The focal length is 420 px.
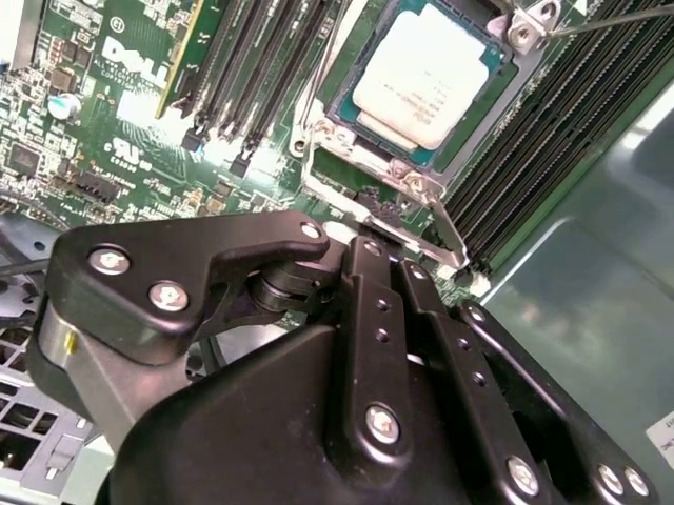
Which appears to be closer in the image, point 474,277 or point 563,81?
point 563,81

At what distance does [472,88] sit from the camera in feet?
0.54

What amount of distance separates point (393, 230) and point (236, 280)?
6.9 centimetres

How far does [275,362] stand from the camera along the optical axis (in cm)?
7.4

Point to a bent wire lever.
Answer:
(448, 234)

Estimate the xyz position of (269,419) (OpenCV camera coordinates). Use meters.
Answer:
(-0.010, 0.026, 0.063)

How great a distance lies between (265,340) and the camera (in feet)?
0.84

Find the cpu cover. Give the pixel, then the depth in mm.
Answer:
(363, 168), 183 mm

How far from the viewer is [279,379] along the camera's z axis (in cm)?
7.1

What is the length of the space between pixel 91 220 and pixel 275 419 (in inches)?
6.96

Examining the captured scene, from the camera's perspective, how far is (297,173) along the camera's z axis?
188 mm

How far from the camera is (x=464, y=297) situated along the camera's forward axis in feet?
0.74

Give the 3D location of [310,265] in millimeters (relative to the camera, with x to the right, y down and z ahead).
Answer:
(-7, 4, 112)

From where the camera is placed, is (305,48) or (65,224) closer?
(305,48)

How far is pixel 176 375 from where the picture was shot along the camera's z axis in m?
0.07

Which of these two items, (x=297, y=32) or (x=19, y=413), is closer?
(x=297, y=32)

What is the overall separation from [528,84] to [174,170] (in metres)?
0.15

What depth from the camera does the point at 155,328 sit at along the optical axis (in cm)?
6.5
